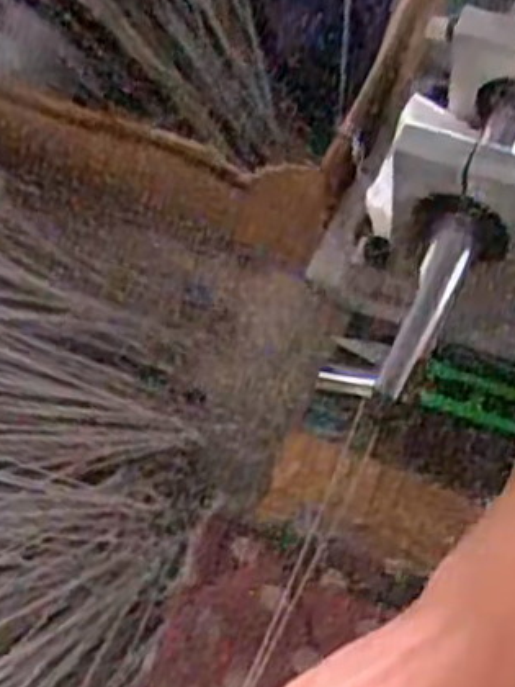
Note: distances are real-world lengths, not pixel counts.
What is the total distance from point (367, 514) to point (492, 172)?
15.5 cm

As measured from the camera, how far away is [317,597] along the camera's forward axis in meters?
0.46

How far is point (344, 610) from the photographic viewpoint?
456 millimetres

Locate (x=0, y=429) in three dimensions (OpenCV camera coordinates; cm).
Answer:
(-11.2, 3.9, 50.1)

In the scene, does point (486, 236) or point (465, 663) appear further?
point (486, 236)

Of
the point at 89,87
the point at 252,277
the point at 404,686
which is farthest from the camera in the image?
the point at 89,87

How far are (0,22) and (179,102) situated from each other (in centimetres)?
11.2

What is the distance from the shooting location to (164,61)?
25.85 inches

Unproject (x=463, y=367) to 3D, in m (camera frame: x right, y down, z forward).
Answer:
(0.094, 0.011, 0.507)

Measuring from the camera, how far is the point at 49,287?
22.07 inches

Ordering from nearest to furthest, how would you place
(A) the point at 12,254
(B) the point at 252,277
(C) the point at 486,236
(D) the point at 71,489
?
1. (C) the point at 486,236
2. (D) the point at 71,489
3. (A) the point at 12,254
4. (B) the point at 252,277

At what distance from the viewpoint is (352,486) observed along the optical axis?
484mm

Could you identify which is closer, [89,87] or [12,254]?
[12,254]

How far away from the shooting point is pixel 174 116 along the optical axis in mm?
675

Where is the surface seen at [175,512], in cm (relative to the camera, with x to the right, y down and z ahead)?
(-3.9, 8.0, 52.9)

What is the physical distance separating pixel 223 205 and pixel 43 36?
17.1cm

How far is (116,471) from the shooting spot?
529 millimetres

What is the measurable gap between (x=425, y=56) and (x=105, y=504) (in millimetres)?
280

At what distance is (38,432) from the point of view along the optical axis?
0.51 m

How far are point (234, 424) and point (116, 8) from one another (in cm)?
25.0

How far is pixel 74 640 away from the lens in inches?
18.78

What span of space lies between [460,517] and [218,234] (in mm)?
215

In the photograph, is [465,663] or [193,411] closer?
[465,663]
